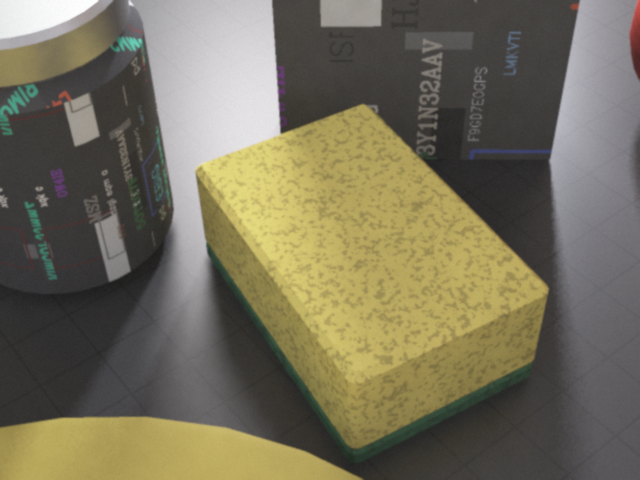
Distance, the sponge seen at (369, 278) to point (451, 52)?
1. 1.5 inches
2. 6.2 inches
3. 3.9 inches
4. 2.4 inches
3.
Which is the closer of the two, point (156, 148) or point (427, 390)?
1. point (156, 148)
2. point (427, 390)
2.
Please tell me the depth of point (332, 69) as seen from the camera.
1. 21.4 inches
2. 13.1 inches
3. 4.9 inches
4. 8.0 inches
2.
the depth at point (470, 338)?
1. 18.1 inches
2. 32.2 inches
3. 10.2 inches
3.
Tell me the distance from the viewpoint to point (451, 52).
1. 8.9 inches
2. 12.8 inches
2.
Give me the range from the camera to point (287, 398).
1. 5.6 inches
2. 11.3 inches
3. 22.6 inches
4. 2.8 inches
2.
